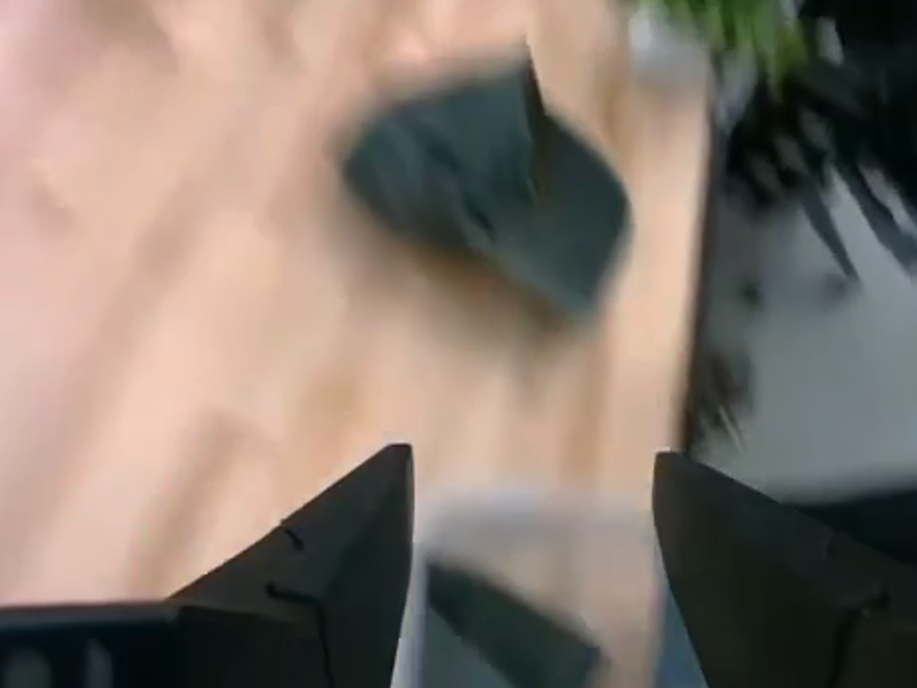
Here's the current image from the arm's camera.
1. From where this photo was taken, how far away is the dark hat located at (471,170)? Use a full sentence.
Along the camera's viewing axis, the dark hat located at (471,170) is 460 millimeters out.
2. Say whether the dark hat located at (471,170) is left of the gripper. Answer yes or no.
yes
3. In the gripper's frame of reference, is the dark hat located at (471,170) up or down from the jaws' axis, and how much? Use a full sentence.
To line the gripper up with the dark hat located at (471,170) in its own frame, it must move 28 millimeters up.
